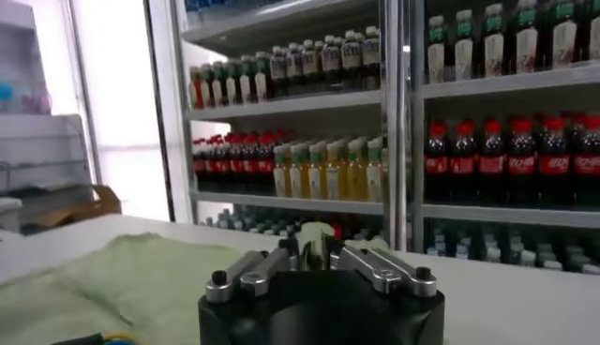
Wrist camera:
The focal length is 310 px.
Point (518,282) is it farther from camera than point (336,146)?

no

Work out how far point (94,69) is from the camera's viewpoint. Tell me briefly.

Roughly 8.4 ft from the viewpoint.

Tell me the distance from the camera to point (122,155). Tell me briefly.

It's 8.5 ft away.

Depth estimate for point (230,125), please. Tell me briefly.

About 5.9 ft.

distance from camera to point (148,81)? Tell me briefly.

Looks like 7.5 ft.

